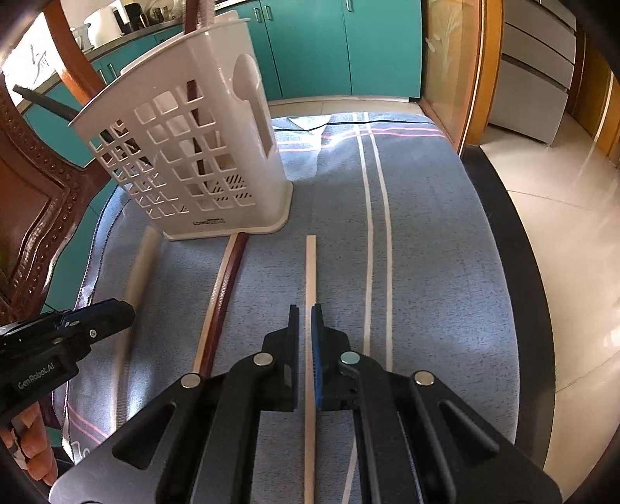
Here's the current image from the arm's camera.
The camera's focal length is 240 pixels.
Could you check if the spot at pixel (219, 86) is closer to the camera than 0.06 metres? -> no
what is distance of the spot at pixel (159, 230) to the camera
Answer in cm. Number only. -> 21
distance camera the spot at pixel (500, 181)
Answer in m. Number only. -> 0.73
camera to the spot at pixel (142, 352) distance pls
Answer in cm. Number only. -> 15
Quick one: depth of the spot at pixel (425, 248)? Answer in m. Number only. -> 0.15
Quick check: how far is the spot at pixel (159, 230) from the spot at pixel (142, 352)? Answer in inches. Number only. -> 5
